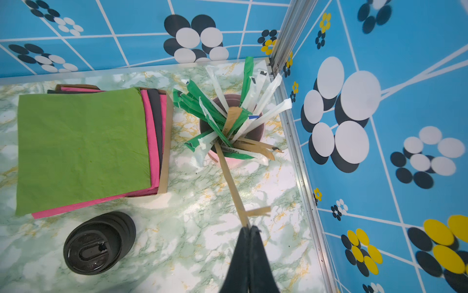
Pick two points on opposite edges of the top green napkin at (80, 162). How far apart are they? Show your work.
Real size ~ 19.4 cm
Edge pixels: (76, 94), (83, 201)
Size in pixels = sqrt((83 - 76)**2 + (201 - 94)**2) = 107 px
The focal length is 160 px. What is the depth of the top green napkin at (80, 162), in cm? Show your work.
Depth = focal length * real size / size in pixels = 160 * 19.4 / 107 = 29.0 cm
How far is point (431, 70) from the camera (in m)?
0.19
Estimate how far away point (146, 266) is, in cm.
32.5
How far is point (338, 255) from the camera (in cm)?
39.3
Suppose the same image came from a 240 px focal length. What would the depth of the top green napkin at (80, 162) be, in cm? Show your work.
Depth = focal length * real size / size in pixels = 240 * 19.4 / 107 = 43.5 cm
